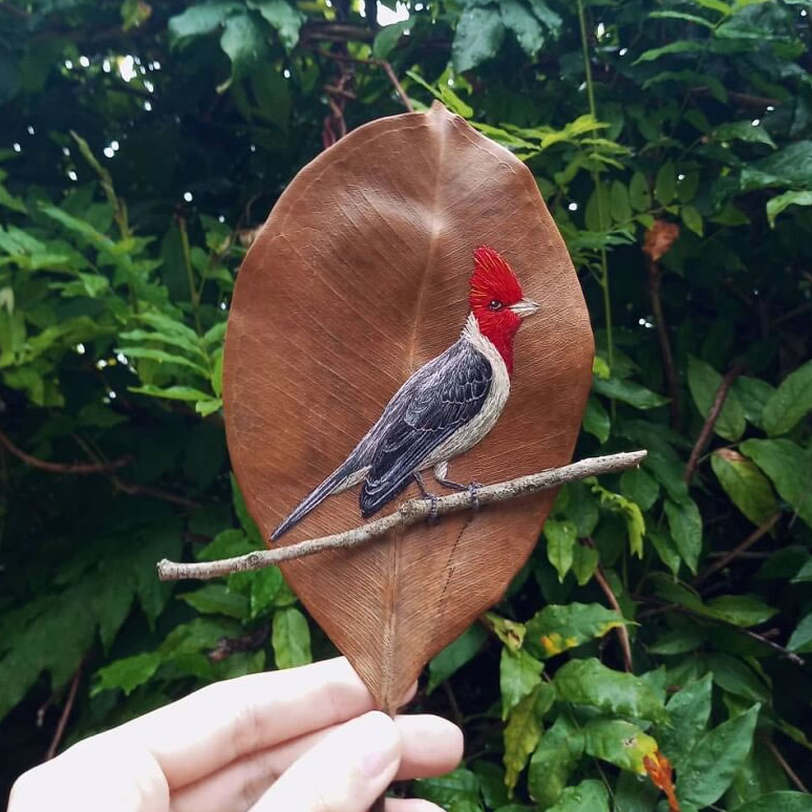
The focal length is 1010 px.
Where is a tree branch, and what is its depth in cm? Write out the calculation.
Position in the image: (404, 517)
Opposite edges: (163, 576), (646, 453)
Size in pixels = √((646 − 163)² + (576 − 453)²) = 498 px
True size ≈ 14.2 cm
Depth = focal length × true size ÷ size in pixels = 1010 × 14.2 ÷ 498 = 28.8 cm
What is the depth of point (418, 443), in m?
0.289
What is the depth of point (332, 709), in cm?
33.2
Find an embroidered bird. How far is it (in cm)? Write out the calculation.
Position in the image: (439, 401)
Opposite edges: (275, 538), (520, 290)
Size in pixels = √((520 − 275)² + (538 − 290)²) = 349 px
True size ≈ 10.0 cm
Depth = focal length × true size ÷ size in pixels = 1010 × 10.0 ÷ 349 = 28.9 cm
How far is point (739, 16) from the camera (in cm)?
37.4
